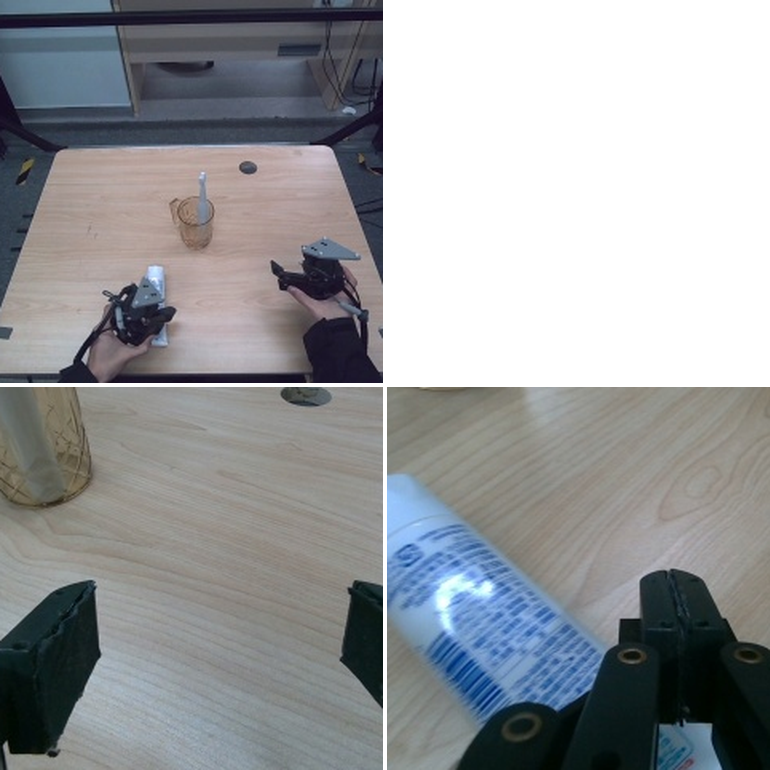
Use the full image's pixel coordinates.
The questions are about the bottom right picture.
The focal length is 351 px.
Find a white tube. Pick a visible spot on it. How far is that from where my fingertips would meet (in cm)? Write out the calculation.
Where the fingertips would meet: at (661, 603), depth ≈ 11.4 cm
White tube: at (453, 605), depth ≈ 10.3 cm
Ahead = object depth - fingertip depth = 10.3 - 11.4 = -1.1 cm
Right of the fingertips ≈ -6.2 cm
Down from the fingertips ≈ 0.0 cm
Distance = √(ahead² + right² + down²) = √((-1.1)² + (-6.2)² + 0.0²) = 6.3 cm
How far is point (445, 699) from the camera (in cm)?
12.2
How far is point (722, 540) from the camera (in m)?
0.160
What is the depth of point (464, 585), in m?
0.106
